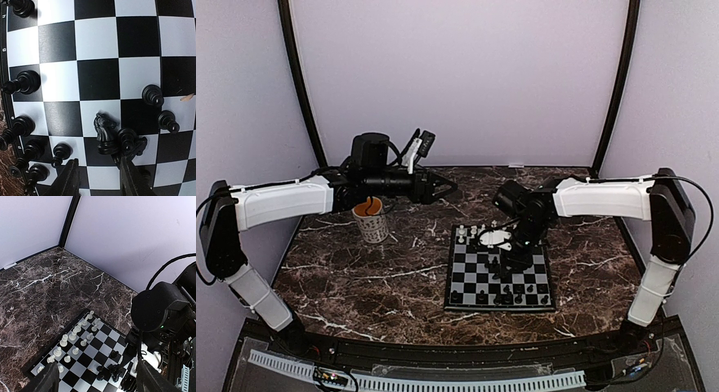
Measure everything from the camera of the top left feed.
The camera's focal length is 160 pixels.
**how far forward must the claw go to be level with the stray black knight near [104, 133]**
2.8 cm forward.

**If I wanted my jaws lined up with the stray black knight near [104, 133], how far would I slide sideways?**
0.4 cm to the right.

